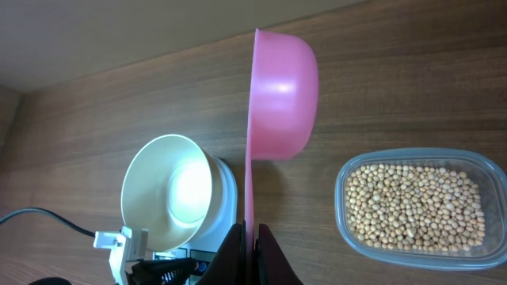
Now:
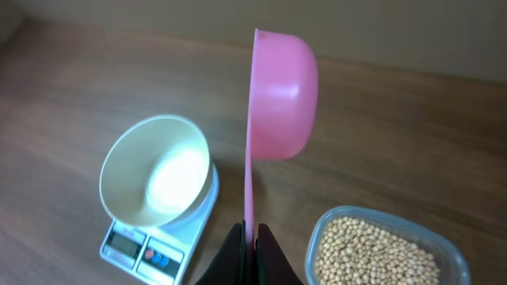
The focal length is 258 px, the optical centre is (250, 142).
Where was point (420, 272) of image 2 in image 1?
[458, 194]
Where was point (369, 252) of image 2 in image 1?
[398, 193]
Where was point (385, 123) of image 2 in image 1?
[375, 59]
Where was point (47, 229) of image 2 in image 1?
[101, 273]
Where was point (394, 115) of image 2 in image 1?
[382, 48]
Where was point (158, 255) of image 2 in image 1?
[203, 263]
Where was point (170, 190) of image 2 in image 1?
[191, 201]
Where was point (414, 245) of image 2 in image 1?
[443, 170]
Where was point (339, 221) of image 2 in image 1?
[357, 172]
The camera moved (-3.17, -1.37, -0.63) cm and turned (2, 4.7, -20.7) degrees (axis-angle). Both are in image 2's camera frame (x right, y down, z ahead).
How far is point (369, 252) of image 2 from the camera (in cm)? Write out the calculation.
In image 1: (398, 193)
Lens distortion: small
With the camera's turn undone = (398, 193) rotated by (-2, -4.7, 20.7) degrees = (345, 244)
Shift in x = 345 - 369 = -24 px
Pixels from centre = 345 - 250 = 95 px
Depth = (focal length * move right - pixels from centre * move ahead) / shift = (258 * (-3.17) - 95 * (-0.63)) / (-24) = (-817.86 - (-59.85)) / (-24) = -758.01 / (-24) = 31.6 cm
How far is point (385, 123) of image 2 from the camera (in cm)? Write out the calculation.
In image 1: (375, 59)
Lens distortion: small
With the camera's turn undone = (375, 59) rotated by (-2, -4.7, 20.7) degrees = (368, 115)
Shift in x = 368 - 385 = -17 px
Pixels from centre = 368 - 250 = 118 px
Depth = (focal length * move right - pixels from centre * move ahead) / shift = (258 * (-3.17) - 118 * (-0.63)) / (-17) = (-817.86 - (-74.34)) / (-17) = -743.52 / (-17) = 43.7 cm
